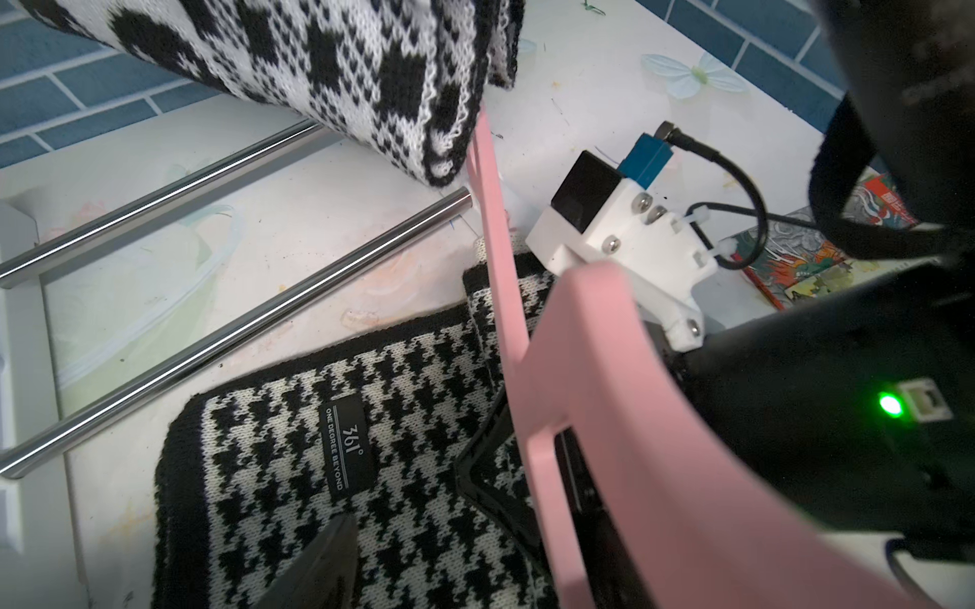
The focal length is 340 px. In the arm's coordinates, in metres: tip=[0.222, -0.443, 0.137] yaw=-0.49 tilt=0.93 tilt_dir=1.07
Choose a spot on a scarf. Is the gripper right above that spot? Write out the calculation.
Scarf: at (275, 448)
Where the gripper would land: (478, 504)
Error right in the image ~ -0.131 m
Error up in the image ~ 0.030 m
Image right, in the arm's axes = (cos(yaw), sin(yaw)) = (cos(-0.49), sin(-0.49)) = (0.882, -0.471)
Image up, in the arm's axes = (-sin(yaw), cos(yaw)) = (0.471, 0.882)
Move = error right * image right + error up * image up = -0.131 * (0.882, -0.471) + 0.030 * (0.471, 0.882) = (-0.101, 0.088) m
Goal = tip + move = (0.222, -0.443) + (-0.101, 0.088) = (0.121, -0.355) m
Distance to move = sqrt((-0.101)**2 + 0.088**2) = 0.134 m
Lined up (within 0.02 m)? 0.134 >= 0.02, so no
